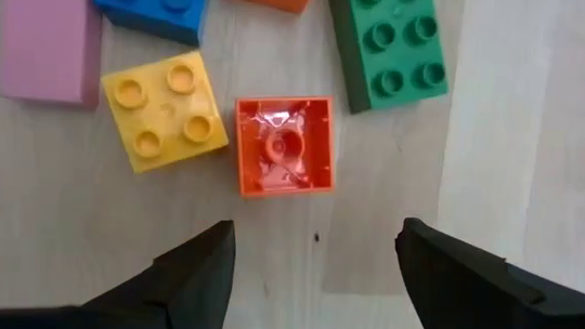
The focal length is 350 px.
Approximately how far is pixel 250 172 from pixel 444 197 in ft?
0.294

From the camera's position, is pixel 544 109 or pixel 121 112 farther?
pixel 544 109

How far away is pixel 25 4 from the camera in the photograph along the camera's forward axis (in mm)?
106

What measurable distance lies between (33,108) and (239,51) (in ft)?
0.248

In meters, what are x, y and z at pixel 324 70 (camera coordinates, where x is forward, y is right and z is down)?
(0.141, 0.013, -0.037)

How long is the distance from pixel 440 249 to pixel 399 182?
2.64 inches

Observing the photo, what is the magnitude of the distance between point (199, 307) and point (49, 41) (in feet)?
0.315

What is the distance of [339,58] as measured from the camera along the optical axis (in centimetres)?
14.2

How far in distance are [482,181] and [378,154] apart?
0.051m

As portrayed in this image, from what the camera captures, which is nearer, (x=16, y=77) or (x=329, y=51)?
(x=16, y=77)

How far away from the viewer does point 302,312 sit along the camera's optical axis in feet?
0.463

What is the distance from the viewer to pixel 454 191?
0.155 m

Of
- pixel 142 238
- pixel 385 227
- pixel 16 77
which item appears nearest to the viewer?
pixel 16 77

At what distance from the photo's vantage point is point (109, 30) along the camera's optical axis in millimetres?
124

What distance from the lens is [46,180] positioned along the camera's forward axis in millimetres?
120

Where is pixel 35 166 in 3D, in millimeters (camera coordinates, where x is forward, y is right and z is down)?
(119, -90, 1)

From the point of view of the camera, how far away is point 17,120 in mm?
118

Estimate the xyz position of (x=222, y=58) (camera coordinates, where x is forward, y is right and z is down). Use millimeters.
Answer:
(132, -26, -40)

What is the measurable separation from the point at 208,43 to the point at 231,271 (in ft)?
0.275

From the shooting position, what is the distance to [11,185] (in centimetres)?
11.8

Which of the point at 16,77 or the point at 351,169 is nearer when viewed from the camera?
the point at 16,77

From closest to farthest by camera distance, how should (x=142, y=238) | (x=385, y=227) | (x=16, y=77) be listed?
1. (x=16, y=77)
2. (x=142, y=238)
3. (x=385, y=227)

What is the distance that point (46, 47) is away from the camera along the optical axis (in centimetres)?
10.7
